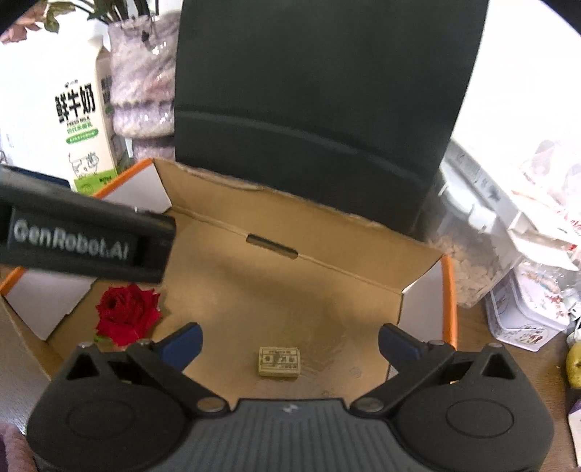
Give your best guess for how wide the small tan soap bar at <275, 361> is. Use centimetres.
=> 3.1 centimetres
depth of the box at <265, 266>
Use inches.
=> 10.6 inches
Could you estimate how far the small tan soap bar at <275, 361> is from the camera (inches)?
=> 7.5 inches
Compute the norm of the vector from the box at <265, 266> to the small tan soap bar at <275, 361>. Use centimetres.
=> 10.6 centimetres
